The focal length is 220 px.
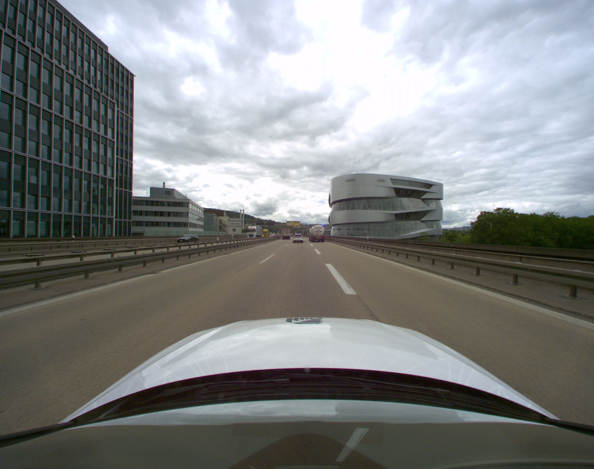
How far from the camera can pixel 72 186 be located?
135ft

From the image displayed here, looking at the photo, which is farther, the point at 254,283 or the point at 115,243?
the point at 115,243

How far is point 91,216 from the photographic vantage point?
1754 inches

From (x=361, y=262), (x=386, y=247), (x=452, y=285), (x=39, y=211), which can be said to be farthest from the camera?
(x=39, y=211)

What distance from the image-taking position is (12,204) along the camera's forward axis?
1300 inches

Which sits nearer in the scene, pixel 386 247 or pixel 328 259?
pixel 328 259

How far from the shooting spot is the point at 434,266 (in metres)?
9.61

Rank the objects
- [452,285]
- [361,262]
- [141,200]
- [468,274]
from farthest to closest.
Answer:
[141,200] → [361,262] → [468,274] → [452,285]

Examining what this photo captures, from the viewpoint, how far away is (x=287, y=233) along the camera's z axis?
222 ft

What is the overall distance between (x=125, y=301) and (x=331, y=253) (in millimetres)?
14017

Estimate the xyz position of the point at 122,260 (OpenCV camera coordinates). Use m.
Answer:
(-6.83, 1.05, 8.49)

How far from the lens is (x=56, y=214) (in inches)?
1527

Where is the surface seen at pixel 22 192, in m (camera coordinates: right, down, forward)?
(-43.09, -6.16, 34.39)

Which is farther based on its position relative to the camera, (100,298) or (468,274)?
(468,274)

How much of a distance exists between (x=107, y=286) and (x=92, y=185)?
5374cm

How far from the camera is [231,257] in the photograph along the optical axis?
49.6 feet

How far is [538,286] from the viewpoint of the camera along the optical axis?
5.87m

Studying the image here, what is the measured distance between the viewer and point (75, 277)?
292 inches

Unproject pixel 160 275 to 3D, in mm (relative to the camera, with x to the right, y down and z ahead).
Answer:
(-5368, 1605, 8454)

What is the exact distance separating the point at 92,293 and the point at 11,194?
153 feet

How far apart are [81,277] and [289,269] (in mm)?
7270

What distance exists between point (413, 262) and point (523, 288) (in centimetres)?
530

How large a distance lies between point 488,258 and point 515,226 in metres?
95.5
